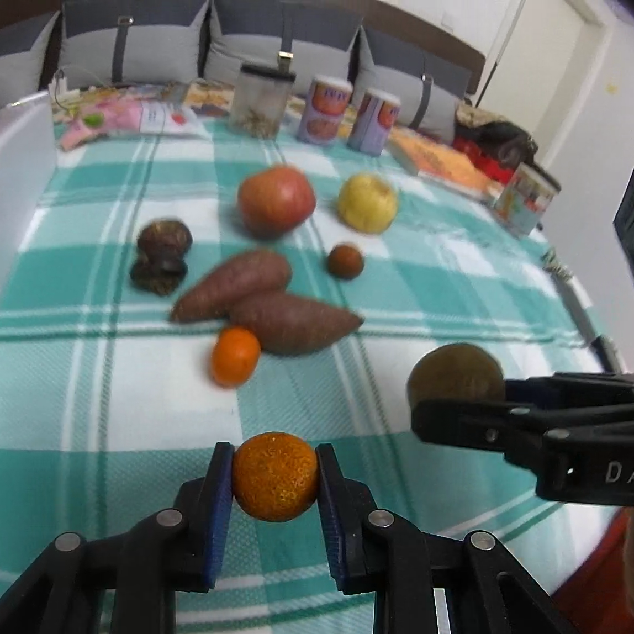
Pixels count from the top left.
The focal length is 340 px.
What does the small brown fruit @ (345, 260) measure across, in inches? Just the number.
1.3
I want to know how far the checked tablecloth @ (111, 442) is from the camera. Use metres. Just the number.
0.169
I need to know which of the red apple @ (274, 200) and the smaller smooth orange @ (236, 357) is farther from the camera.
red apple
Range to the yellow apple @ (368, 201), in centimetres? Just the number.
30.1
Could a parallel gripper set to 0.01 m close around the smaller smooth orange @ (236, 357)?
No
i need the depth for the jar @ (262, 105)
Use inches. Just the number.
15.6
